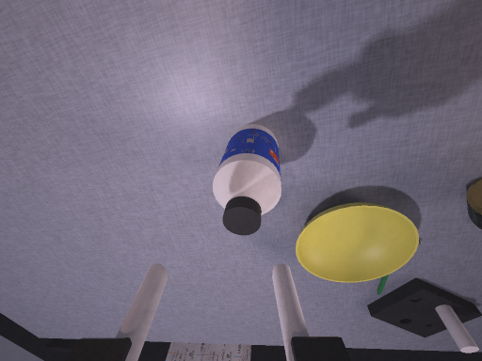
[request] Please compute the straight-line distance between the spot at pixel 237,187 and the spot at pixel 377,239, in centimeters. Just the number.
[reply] 27.6
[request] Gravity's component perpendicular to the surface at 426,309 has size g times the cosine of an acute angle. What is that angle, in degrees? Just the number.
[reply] 0
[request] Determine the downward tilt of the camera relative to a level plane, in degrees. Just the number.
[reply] 56
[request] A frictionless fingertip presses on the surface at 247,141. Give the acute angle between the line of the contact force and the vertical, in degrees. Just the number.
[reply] 90
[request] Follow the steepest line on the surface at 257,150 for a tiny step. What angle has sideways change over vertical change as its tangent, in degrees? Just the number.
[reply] 0
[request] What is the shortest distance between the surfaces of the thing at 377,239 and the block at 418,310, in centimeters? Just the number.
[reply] 9.9
